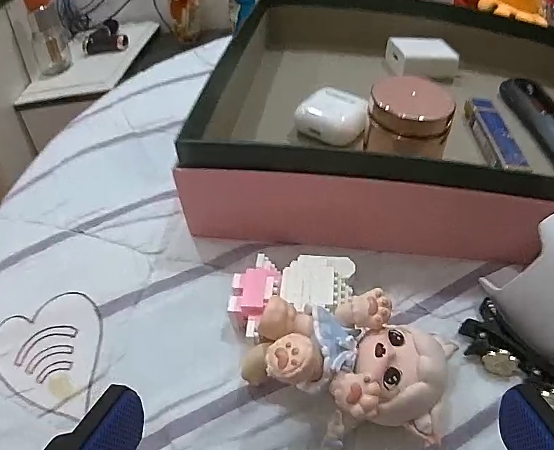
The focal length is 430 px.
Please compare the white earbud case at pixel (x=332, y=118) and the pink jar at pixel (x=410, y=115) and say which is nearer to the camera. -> The pink jar is closest.
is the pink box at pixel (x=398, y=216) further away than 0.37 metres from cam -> no
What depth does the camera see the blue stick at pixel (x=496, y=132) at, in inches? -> Maybe 9.9 inches.
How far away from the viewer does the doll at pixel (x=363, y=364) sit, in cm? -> Maybe 14.2 centimetres.
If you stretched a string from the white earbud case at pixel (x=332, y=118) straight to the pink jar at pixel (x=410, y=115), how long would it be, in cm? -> About 6.3 centimetres apart.
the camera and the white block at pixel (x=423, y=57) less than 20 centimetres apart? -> no
